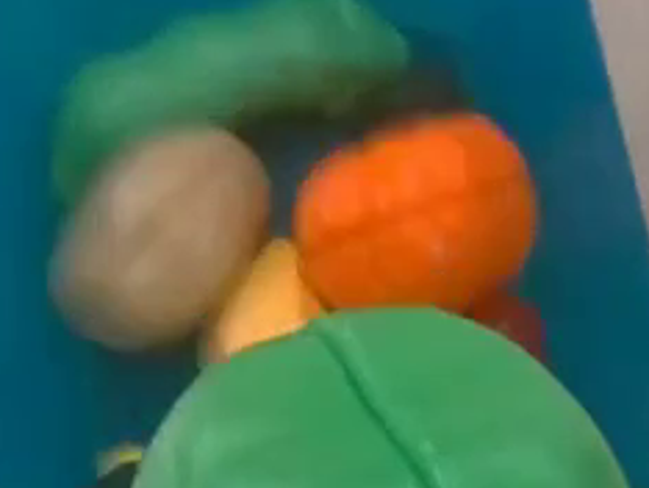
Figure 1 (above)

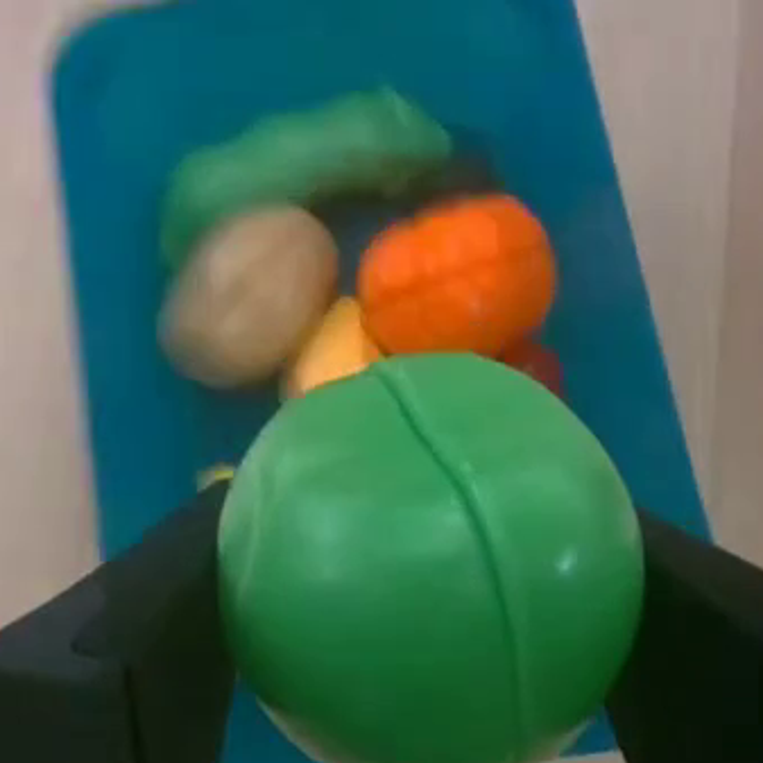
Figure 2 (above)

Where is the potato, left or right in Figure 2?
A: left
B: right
A: left
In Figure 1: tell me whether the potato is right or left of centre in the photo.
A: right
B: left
B: left
